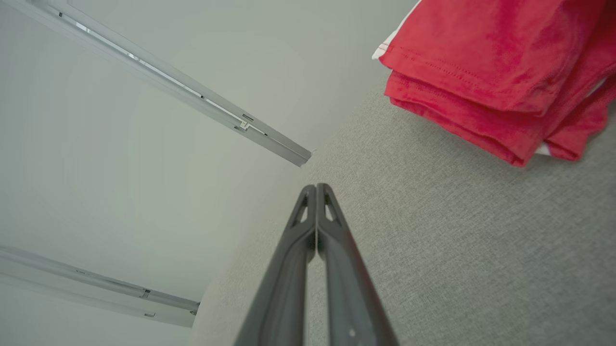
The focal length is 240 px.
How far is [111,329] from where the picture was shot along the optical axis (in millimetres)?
884

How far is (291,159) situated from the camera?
0.863m

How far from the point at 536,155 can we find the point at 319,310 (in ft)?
0.728

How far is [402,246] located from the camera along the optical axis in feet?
0.648

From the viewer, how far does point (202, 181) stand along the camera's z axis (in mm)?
881

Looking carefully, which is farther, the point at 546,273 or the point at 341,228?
the point at 546,273

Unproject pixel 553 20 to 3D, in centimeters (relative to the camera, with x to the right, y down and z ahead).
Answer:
(12.7, -7.9, 11.5)

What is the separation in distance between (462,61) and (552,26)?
46 mm

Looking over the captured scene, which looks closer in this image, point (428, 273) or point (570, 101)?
point (570, 101)

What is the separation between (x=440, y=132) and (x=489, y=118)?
82 mm

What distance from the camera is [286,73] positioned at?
0.700 m

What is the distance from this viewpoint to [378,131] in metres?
0.303

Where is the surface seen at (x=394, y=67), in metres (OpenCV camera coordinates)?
(0.073, -0.089, 0.200)

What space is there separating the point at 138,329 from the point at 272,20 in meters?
1.194

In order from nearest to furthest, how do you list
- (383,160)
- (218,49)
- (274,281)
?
(274,281) → (383,160) → (218,49)

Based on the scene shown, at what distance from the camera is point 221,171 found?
865 millimetres

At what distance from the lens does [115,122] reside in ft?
2.419

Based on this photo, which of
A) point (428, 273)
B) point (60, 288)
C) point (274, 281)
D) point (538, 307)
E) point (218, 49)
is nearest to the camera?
point (274, 281)

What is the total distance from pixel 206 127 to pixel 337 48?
0.475 m

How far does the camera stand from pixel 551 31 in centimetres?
11.6

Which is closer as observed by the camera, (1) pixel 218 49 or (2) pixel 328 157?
(2) pixel 328 157

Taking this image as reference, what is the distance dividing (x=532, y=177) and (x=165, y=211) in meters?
1.075

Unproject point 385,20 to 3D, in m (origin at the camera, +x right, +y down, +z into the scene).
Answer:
(0.213, -0.417, 0.642)
